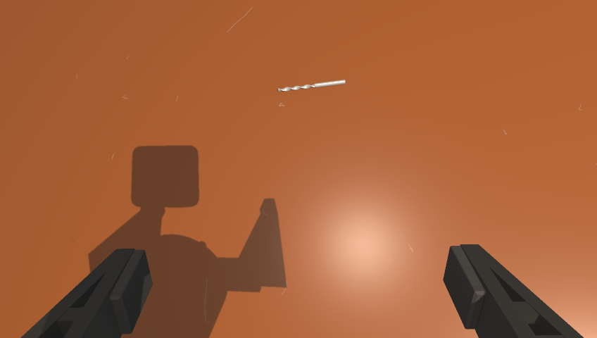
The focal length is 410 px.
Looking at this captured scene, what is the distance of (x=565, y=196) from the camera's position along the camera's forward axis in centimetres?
25.7

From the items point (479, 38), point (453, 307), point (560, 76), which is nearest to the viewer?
point (453, 307)

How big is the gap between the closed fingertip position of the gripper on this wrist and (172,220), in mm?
235

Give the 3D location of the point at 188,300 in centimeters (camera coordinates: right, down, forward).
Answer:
(-7.7, 9.2, 28.4)

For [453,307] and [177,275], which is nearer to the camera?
[453,307]

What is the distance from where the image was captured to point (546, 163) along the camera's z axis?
266mm

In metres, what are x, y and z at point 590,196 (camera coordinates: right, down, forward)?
(0.183, 0.017, 0.254)

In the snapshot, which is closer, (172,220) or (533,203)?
(533,203)

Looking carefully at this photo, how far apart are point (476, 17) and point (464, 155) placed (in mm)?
113

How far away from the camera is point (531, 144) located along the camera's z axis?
0.891ft

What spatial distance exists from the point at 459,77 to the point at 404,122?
0.172 feet

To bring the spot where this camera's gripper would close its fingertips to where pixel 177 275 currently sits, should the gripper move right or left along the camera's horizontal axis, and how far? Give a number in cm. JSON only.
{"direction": "left", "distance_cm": 8.7}

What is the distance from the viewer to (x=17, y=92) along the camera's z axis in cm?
37.8

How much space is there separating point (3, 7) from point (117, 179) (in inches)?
10.10

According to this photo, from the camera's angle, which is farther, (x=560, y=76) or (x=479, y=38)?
(x=479, y=38)

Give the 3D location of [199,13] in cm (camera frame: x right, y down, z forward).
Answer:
(-8.9, -14.0, 36.5)

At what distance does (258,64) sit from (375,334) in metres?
0.223

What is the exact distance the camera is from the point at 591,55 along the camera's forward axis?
0.283 meters

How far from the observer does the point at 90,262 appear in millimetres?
308

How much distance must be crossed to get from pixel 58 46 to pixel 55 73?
3.0 centimetres

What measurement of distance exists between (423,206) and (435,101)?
7.9 centimetres

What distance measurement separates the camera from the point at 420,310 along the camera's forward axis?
0.253 m

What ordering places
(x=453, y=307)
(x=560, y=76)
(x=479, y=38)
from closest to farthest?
(x=453, y=307), (x=560, y=76), (x=479, y=38)

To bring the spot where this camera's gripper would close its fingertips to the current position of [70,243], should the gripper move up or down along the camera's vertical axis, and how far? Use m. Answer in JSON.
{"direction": "down", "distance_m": 0.036}

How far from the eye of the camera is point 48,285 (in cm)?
30.8

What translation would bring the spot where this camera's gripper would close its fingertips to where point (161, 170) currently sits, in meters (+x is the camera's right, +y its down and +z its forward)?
(-0.108, -0.020, 0.230)

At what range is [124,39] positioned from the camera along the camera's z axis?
1.223 feet
